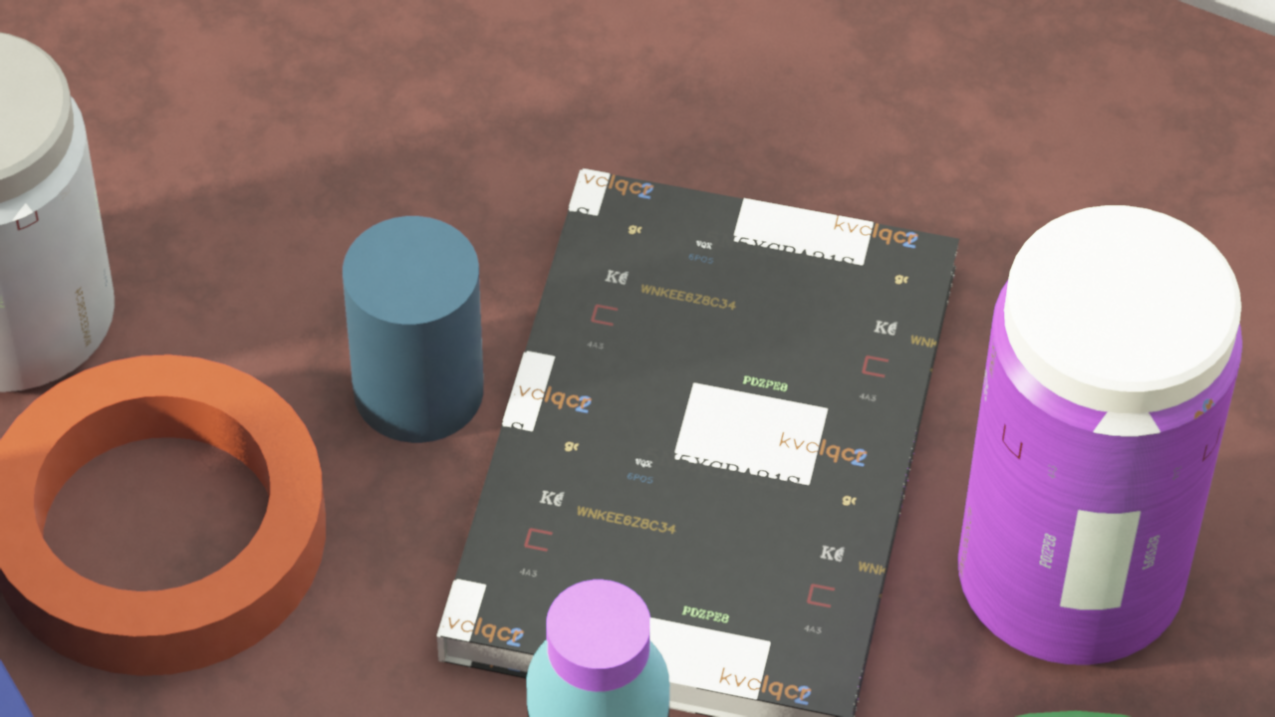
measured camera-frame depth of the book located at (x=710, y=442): 120.7 centimetres
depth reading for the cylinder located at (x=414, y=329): 117.4 centimetres
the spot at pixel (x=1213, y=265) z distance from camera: 107.9 centimetres
